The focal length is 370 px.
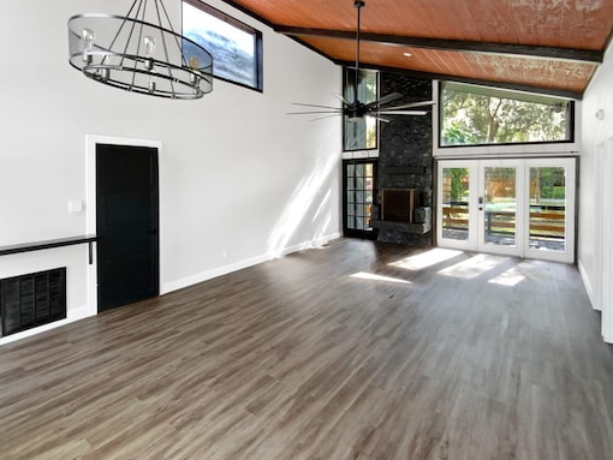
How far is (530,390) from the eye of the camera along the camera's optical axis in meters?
2.97

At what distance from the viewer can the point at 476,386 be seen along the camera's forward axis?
3.02 m

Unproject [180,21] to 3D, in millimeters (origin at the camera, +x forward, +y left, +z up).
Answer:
(5263, 1859, 3078)

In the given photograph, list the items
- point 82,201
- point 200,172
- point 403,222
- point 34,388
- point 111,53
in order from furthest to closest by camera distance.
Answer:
point 403,222
point 200,172
point 82,201
point 34,388
point 111,53

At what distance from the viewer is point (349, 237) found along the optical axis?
10330 millimetres

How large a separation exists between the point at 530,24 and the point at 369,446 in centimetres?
463

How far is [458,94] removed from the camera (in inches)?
337

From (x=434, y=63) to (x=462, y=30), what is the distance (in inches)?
90.0

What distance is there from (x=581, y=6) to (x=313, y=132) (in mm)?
5801

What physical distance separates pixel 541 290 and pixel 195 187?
5.41 metres

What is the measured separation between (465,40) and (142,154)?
193 inches

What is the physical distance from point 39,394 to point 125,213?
2.45m

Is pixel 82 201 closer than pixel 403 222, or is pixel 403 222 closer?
pixel 82 201

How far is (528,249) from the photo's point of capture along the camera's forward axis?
7968mm

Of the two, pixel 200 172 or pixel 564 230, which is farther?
pixel 564 230

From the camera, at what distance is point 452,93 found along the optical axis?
28.4 ft

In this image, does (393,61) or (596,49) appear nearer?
(596,49)

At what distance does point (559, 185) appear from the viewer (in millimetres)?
7605

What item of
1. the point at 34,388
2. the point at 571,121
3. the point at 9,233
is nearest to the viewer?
the point at 34,388

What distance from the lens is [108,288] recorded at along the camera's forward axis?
4509 mm

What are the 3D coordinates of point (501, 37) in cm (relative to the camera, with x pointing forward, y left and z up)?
(503, -256, 254)

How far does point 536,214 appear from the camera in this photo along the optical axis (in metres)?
7.87

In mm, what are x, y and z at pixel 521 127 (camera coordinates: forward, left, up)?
(7916, -4400, 2114)
